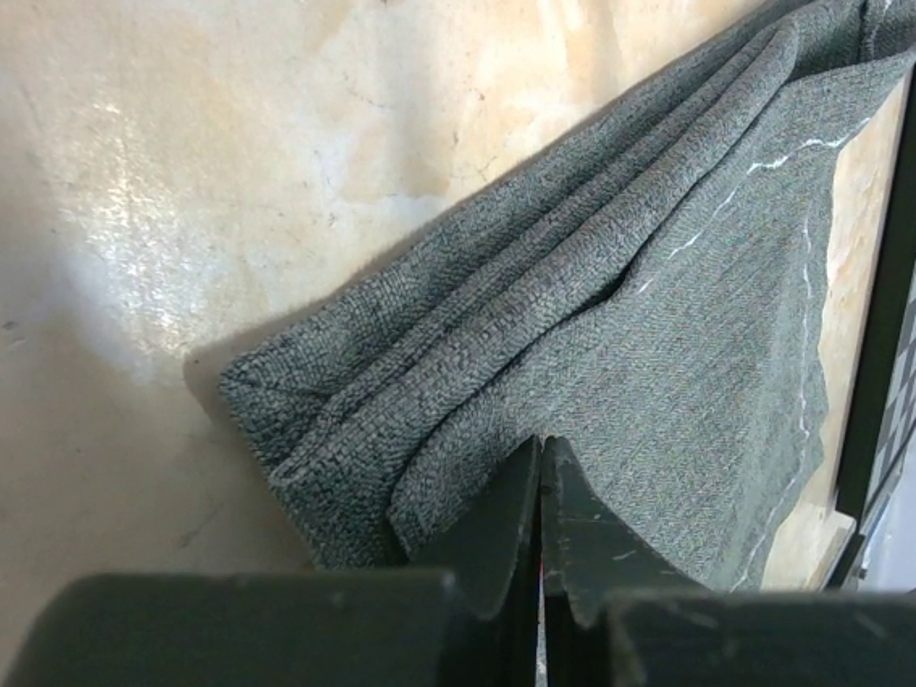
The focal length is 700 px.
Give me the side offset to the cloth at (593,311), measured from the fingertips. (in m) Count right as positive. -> +0.011
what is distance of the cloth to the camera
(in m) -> 0.144
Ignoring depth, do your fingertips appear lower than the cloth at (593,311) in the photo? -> yes
